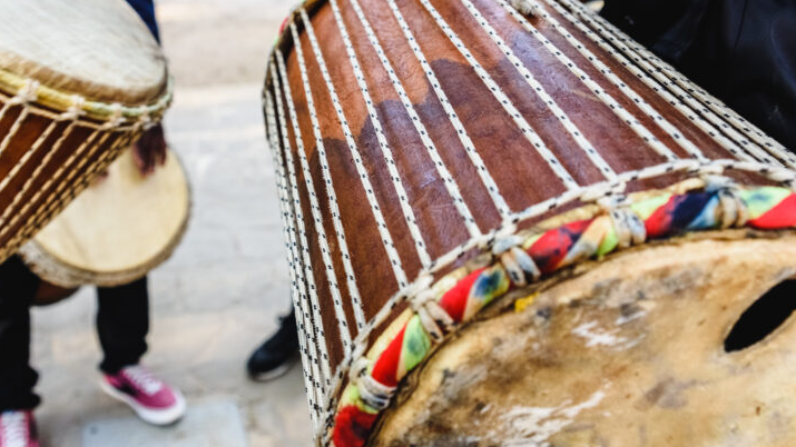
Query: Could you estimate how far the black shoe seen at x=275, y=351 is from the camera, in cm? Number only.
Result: 201.9
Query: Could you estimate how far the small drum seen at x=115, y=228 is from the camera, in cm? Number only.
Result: 171.3
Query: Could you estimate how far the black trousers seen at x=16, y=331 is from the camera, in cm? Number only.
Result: 168.5
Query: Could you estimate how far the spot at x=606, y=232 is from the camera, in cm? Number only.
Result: 73.6
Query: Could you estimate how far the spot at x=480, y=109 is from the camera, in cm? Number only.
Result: 91.5
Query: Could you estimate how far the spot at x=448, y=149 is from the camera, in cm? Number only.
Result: 89.7
